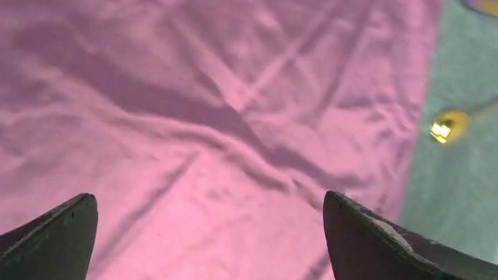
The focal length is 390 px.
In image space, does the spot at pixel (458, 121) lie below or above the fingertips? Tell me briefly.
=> In the picture, the spot at pixel (458, 121) is above the fingertips.
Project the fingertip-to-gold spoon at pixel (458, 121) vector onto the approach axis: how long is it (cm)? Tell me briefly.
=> Roughly 24.6cm ahead of the tips.
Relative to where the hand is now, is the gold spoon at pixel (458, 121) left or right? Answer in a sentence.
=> It's right for the gold spoon at pixel (458, 121).
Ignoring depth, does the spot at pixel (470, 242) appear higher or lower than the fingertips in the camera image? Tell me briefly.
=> The spot at pixel (470, 242) is lower in the camera image.
